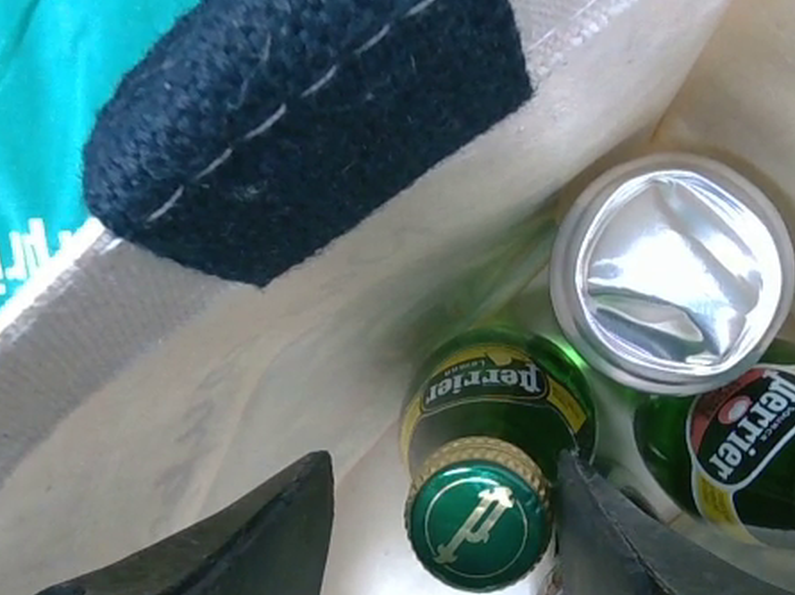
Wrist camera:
1. Which side border of the image, right or left, has more space between it and the Perrier bottle at (783, 449)?
Options: right | left
left
2. Seen from the wrist camera, should the robot steer its gripper left or right to approach the Perrier bottle at (783, 449)?
Options: left | right
right
